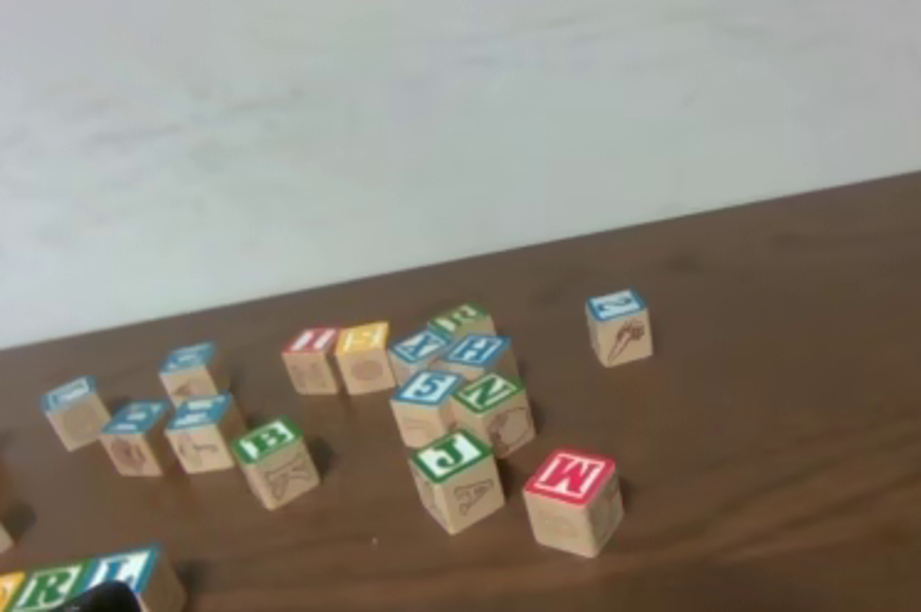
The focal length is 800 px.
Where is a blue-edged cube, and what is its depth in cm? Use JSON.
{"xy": [208, 423], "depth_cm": 42.5}
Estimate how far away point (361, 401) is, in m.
0.475
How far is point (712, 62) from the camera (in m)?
0.572
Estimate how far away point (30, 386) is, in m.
0.579
